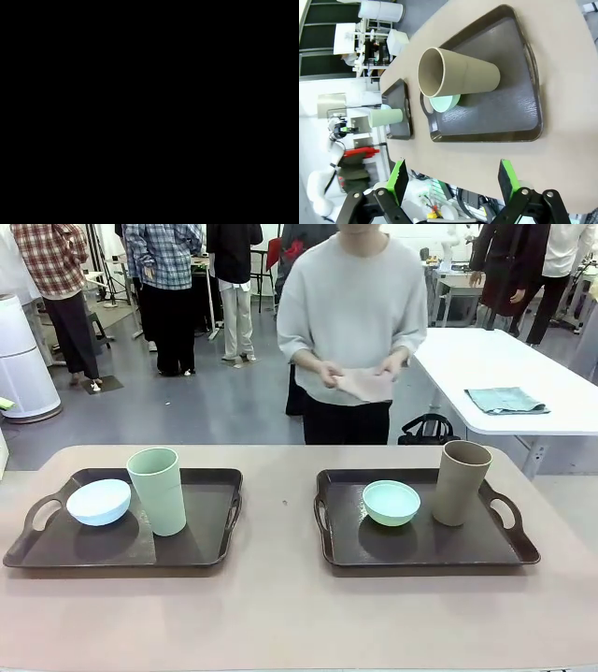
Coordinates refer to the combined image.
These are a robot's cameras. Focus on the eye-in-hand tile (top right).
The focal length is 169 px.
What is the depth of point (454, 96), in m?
0.411
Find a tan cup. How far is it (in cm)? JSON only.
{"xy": [458, 77], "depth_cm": 26.5}
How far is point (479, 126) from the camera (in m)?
0.419
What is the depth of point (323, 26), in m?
3.268
